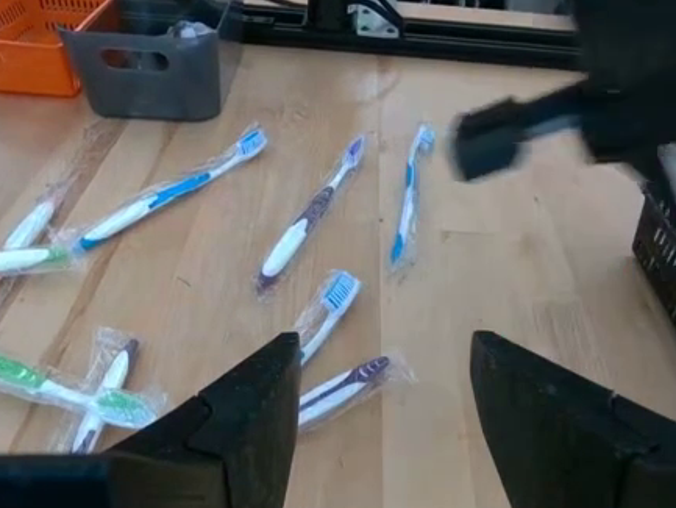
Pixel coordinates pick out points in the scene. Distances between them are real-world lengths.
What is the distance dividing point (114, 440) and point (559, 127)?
264 millimetres

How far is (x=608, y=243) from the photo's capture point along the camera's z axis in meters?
0.392

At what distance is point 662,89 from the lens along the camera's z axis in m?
0.171

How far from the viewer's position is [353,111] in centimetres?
51.2

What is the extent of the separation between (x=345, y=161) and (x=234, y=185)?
0.096 metres

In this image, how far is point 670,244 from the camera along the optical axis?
32.7 centimetres

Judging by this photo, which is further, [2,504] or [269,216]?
[269,216]

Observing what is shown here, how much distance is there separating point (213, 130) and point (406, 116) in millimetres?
190

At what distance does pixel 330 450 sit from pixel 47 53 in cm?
43.4

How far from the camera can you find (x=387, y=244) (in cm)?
37.6

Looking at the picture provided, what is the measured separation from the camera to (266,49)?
1.994 feet

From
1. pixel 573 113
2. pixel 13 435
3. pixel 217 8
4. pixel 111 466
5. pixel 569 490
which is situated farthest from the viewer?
pixel 217 8

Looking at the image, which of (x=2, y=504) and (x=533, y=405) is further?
(x=533, y=405)

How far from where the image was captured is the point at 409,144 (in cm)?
47.5

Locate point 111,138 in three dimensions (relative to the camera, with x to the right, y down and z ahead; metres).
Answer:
(-0.203, -0.103, 0.452)

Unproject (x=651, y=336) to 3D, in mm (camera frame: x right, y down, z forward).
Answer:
(206, 54, 329)

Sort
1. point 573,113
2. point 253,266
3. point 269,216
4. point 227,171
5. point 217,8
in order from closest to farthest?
point 573,113 < point 253,266 < point 269,216 < point 227,171 < point 217,8

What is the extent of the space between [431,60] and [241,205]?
34.5 cm

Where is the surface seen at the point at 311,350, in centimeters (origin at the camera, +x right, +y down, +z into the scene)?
(-1.6, 5.8, 30.1)

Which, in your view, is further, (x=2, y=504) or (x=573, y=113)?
(x=573, y=113)

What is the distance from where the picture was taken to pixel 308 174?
0.431 meters

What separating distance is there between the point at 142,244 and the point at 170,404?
0.132 m

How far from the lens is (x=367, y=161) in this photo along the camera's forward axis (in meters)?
0.450
